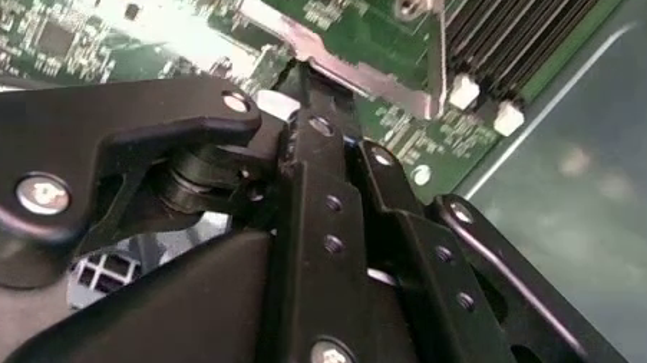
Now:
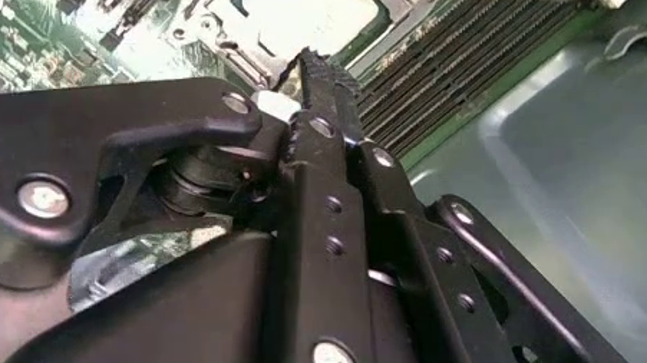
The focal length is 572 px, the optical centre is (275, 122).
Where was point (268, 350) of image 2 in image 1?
on the gripper
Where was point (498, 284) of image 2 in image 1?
on the gripper
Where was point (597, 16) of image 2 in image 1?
out of view
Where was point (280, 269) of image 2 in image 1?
on the gripper
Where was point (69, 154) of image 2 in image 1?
on the gripper
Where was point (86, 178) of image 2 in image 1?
on the gripper
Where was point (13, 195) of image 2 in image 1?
on the gripper
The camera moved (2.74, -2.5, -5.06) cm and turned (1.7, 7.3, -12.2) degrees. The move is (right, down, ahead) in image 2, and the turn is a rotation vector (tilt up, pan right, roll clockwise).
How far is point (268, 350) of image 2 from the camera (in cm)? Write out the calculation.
Match in image 1: it moves with the camera, so can't triangulate
Depth by eye ~ 6.5 cm
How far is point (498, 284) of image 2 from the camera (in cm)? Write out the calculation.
Match in image 1: it moves with the camera, so can't triangulate
Depth by eye ~ 10.6 cm
